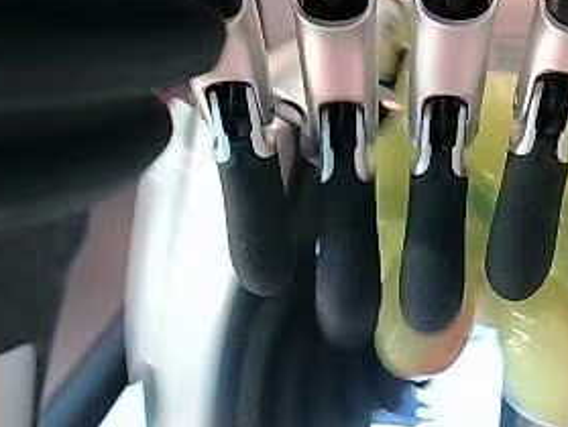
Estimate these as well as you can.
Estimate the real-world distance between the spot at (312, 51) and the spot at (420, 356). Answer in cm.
7.4
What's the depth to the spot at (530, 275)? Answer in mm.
129
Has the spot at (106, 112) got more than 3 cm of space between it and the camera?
Yes.
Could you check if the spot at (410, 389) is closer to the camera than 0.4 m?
Yes.
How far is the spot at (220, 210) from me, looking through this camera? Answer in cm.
19.3
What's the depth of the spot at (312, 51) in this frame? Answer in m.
0.131
